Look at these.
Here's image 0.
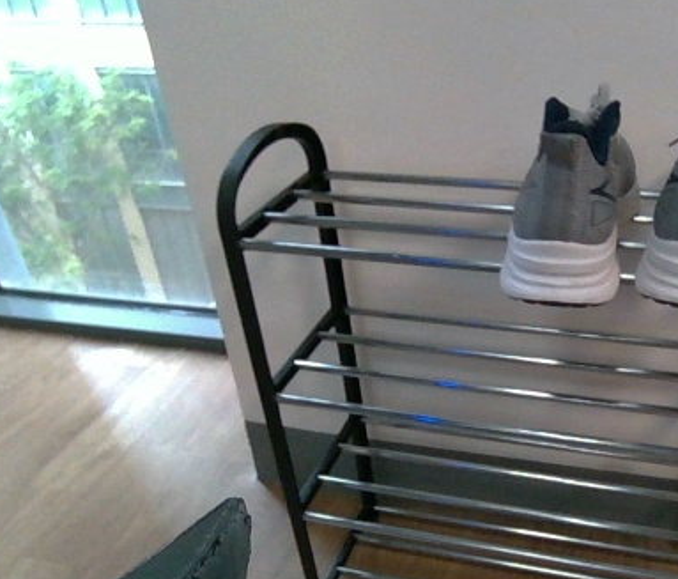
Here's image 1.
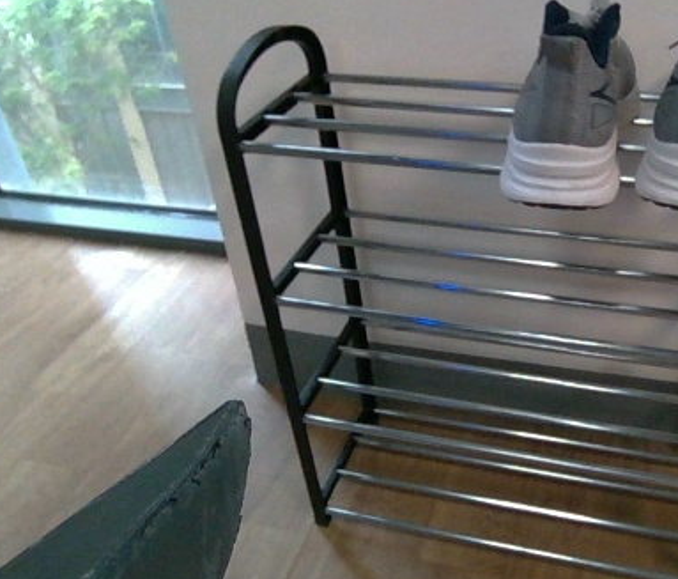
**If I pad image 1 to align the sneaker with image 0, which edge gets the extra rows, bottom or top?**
Top

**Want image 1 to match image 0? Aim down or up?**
Up

